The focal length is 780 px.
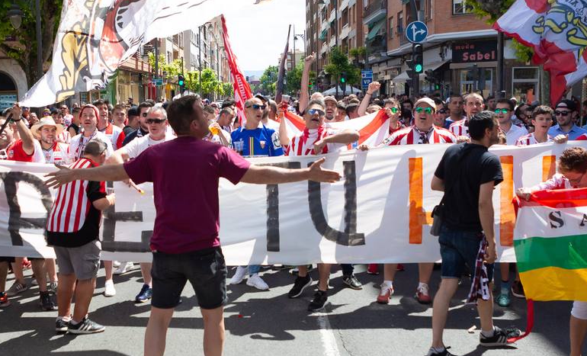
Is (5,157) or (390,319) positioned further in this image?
(5,157)

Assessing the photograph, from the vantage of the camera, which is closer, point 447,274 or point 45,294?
point 447,274

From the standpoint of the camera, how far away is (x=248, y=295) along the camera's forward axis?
8141 mm

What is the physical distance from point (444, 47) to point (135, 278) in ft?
108

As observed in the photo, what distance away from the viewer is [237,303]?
7.79 meters

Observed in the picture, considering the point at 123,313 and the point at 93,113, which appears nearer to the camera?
the point at 123,313

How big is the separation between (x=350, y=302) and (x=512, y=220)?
1.87m

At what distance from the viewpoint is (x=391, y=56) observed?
50693 millimetres

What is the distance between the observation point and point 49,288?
816 centimetres

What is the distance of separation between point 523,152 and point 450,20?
32.0 meters

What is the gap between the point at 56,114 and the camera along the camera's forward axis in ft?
55.0

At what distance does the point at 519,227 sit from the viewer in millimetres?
5780

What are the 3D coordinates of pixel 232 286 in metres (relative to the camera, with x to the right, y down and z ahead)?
(-0.68, 1.20, 8.61)

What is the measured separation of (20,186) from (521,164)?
504 cm

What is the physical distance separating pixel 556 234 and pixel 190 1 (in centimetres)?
411

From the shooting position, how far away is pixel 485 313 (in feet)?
20.7

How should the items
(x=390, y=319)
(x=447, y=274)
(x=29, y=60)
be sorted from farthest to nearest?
(x=29, y=60)
(x=390, y=319)
(x=447, y=274)

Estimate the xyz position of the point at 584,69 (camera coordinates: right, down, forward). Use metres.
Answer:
(3.46, -1.29, 9.84)

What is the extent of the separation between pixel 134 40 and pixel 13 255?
2407 millimetres

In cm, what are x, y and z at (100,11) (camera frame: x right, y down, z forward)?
(-197, -170, 790)

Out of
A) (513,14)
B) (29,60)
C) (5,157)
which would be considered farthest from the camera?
(29,60)

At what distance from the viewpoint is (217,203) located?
485 cm

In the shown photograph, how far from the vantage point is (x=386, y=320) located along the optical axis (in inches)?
281
